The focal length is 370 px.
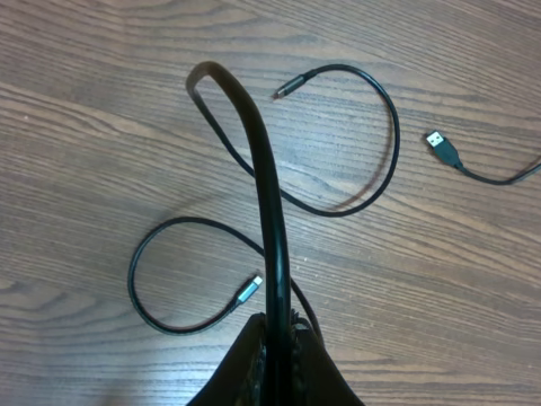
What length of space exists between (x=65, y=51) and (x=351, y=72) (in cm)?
25.2

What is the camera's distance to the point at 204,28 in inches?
12.85

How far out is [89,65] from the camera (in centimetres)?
31.7

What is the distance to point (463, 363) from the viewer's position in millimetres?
382

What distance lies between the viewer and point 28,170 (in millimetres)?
316

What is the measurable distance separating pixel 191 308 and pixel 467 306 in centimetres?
28.4

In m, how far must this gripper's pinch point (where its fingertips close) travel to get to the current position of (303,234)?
0.26

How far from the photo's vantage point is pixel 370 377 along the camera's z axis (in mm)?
370

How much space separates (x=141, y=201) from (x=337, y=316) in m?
0.22

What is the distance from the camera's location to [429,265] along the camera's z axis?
36.9cm

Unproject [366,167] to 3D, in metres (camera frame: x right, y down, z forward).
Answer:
(0.094, -0.035, 0.354)

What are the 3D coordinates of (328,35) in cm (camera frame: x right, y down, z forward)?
(5.5, -15.7, 34.1)

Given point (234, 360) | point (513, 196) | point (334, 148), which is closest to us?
point (234, 360)

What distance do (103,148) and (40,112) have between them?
0.06 meters

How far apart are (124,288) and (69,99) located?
0.559 feet

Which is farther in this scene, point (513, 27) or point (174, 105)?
point (513, 27)

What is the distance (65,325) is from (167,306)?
0.291 ft

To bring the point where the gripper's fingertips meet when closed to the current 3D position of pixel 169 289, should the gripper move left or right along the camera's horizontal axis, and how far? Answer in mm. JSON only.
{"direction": "left", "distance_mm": 94}

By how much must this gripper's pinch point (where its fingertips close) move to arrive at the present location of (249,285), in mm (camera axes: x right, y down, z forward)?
(-22, 44, 249)

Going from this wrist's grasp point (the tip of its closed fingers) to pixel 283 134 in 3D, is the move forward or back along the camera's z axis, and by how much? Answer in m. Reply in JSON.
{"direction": "forward", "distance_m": 0.246}

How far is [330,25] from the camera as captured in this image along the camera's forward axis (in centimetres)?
34.0

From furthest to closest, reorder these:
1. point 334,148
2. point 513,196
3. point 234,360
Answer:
point 513,196, point 334,148, point 234,360

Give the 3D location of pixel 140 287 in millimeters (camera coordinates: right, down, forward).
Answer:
(-118, 76, 335)

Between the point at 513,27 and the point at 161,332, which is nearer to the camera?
the point at 161,332

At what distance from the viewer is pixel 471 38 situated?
1.176 ft

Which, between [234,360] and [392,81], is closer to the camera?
[234,360]

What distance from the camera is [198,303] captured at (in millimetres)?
343
